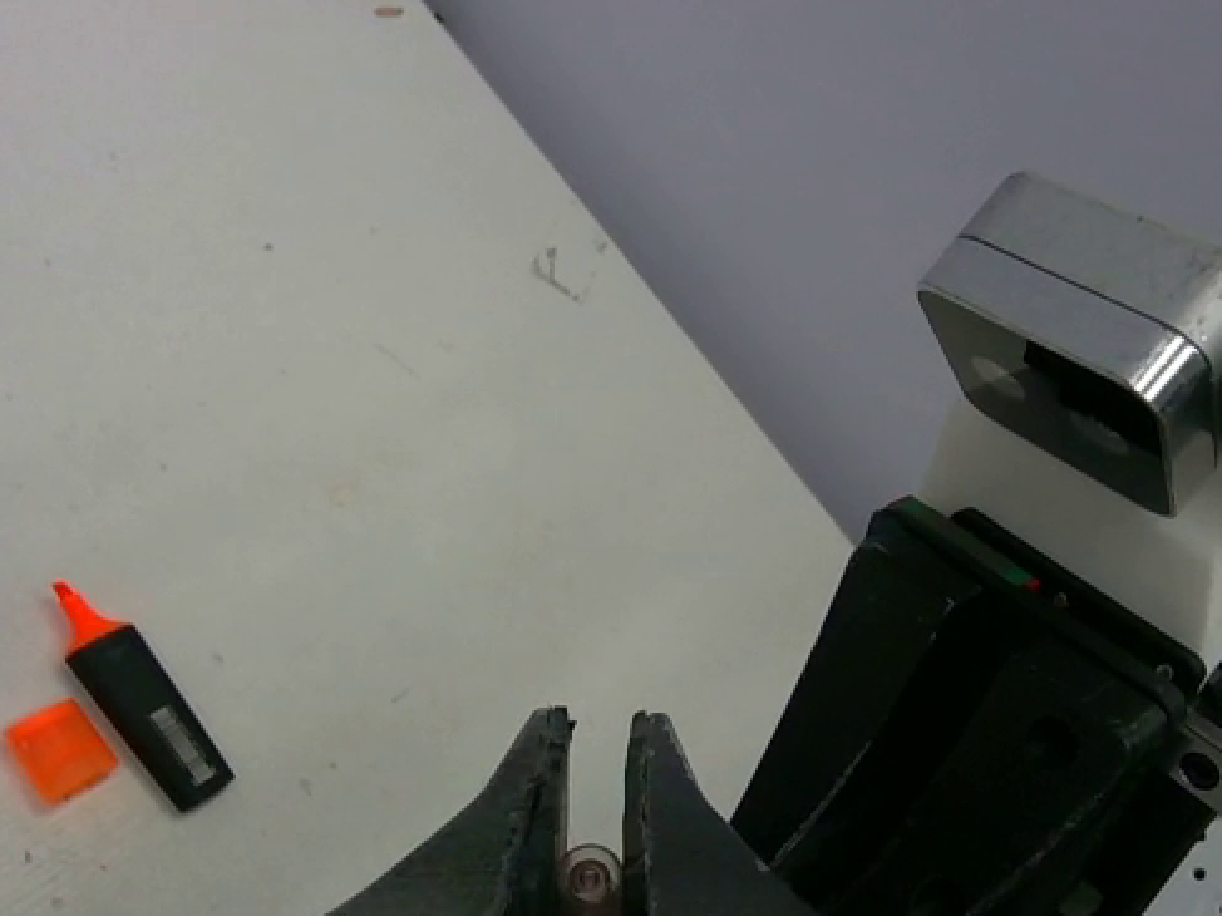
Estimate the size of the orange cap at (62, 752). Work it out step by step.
Physical span ≈ 3.2 cm
Edges: (40, 711), (82, 788)
Span in pixels = √((82 - 40)² + (788 - 711)²) = 88 px
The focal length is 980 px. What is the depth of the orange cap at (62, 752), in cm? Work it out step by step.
Depth = focal length · physical span / span in pixels = 980 · 3.2 / 88 = 35.6 cm
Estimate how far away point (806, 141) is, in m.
0.710
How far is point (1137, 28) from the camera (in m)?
0.587
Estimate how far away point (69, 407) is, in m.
0.418
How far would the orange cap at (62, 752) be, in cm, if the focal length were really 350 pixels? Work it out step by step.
Depth = focal length · physical span / span in pixels = 350 · 3.2 / 88 = 12.7 cm
